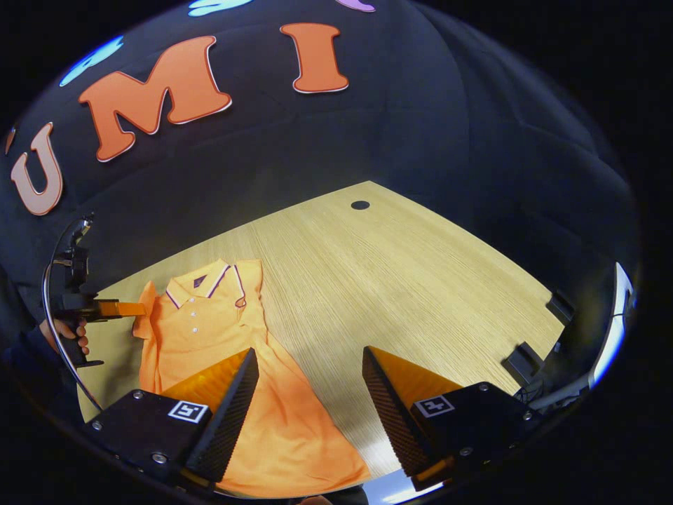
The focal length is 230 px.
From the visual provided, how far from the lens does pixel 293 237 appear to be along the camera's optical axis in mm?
533

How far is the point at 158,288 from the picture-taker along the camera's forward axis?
0.43 meters

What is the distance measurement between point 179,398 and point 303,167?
24.88 inches

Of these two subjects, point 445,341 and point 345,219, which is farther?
point 345,219

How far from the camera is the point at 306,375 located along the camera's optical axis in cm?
26.2

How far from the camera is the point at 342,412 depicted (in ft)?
0.71

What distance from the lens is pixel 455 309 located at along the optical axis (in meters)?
0.32

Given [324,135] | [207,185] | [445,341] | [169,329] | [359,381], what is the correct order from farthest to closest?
[324,135], [207,185], [169,329], [445,341], [359,381]

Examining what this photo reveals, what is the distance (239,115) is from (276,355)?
0.56 meters

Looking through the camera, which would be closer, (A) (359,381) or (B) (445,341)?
(A) (359,381)

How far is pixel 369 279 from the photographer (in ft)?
1.31

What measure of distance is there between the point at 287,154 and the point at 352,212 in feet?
0.81

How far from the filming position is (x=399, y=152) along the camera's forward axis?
2.242ft

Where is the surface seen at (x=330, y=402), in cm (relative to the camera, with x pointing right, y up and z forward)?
(0.1, -21.5, 22.9)

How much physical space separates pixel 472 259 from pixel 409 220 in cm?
19.1

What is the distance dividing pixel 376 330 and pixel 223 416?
0.28 metres

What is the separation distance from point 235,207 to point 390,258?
43.8 cm

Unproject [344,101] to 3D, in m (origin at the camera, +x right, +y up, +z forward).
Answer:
(0.042, 0.465, 0.485)

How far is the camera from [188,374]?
0.788 feet

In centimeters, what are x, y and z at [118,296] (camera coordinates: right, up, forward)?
(-62.6, -14.4, 41.1)

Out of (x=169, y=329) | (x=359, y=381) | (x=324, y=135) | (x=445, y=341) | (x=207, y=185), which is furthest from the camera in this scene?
(x=324, y=135)

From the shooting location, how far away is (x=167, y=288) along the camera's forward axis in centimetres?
41.6

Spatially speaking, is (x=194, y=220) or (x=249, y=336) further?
(x=194, y=220)
